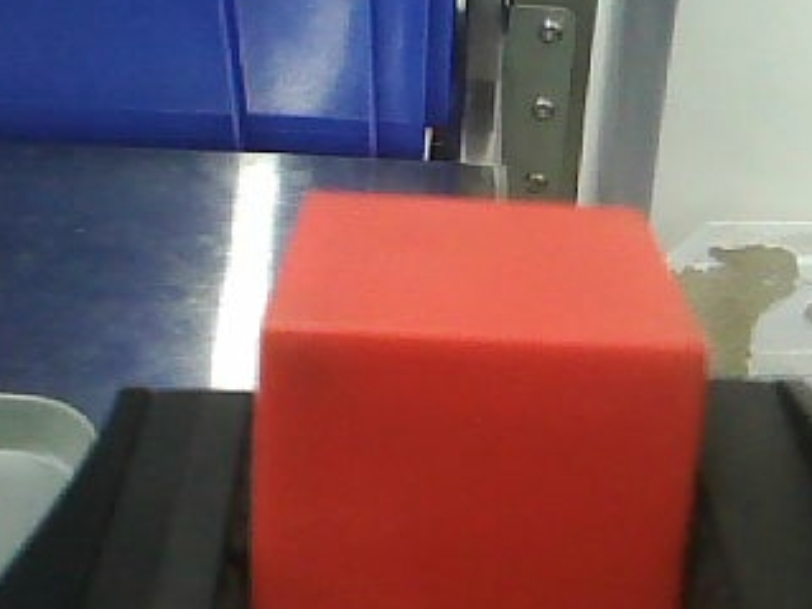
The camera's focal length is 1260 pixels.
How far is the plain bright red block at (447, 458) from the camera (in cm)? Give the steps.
Physical size ≈ 3.2 cm
Edge pixels: (256, 448), (693, 473)
Size in the image = √((693 − 256)² + (473 − 448)²) = 438 px
Distance from the camera = focal length × physical size ÷ size in the image = 1260 × 3.2 ÷ 438 = 9.2 cm
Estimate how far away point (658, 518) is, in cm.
9.2
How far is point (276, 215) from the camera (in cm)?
53.8
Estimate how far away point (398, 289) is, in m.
0.101
